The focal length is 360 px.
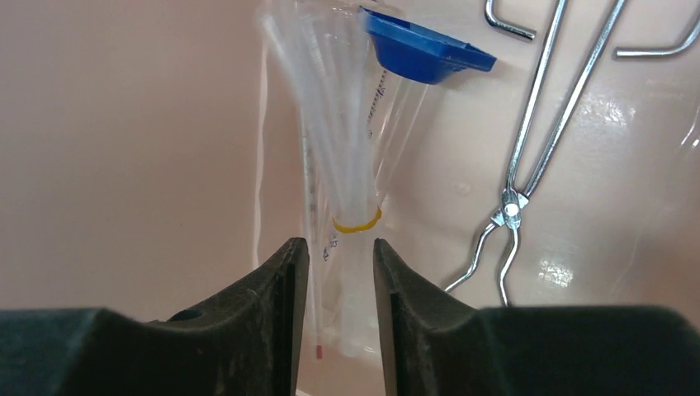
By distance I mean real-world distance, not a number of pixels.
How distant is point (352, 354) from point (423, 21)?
190mm

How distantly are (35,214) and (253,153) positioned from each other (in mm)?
82

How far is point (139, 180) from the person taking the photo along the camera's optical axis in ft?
0.378

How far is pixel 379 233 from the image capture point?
0.194 m

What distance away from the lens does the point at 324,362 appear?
0.216m

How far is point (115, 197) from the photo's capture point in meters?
0.110

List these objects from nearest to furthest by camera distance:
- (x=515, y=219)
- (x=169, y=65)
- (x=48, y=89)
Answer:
(x=48, y=89), (x=169, y=65), (x=515, y=219)

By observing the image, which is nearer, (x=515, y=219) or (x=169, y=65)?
(x=169, y=65)

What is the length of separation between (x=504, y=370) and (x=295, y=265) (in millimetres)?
98

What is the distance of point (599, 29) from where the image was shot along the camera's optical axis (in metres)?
0.135

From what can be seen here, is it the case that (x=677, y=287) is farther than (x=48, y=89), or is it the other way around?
(x=677, y=287)

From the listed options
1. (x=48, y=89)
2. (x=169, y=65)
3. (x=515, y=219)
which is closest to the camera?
(x=48, y=89)

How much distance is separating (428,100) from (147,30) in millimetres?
114

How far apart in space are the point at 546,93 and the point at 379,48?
0.074m

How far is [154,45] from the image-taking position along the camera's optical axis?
4.18 inches

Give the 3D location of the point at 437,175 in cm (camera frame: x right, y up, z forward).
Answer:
(4.1, 1.2, 17.4)

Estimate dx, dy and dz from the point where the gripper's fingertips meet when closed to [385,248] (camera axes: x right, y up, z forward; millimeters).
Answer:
(17, 2, -21)

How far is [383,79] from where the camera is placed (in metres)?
0.169

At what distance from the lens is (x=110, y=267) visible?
0.114 metres

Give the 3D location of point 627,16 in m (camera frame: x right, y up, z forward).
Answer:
(0.102, 0.068, 0.131)

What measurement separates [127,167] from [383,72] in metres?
0.113

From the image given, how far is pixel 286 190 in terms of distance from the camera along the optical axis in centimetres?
18.2

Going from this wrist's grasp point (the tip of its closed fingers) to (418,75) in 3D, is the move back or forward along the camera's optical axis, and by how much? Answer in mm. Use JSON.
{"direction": "back", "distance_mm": 18}

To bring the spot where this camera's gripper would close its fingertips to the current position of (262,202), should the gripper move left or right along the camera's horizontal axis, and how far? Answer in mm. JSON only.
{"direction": "left", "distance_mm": 38}

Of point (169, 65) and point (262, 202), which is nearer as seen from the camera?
point (169, 65)

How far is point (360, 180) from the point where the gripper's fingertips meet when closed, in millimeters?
29

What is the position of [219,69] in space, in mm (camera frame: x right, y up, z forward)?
(-48, 48, 130)
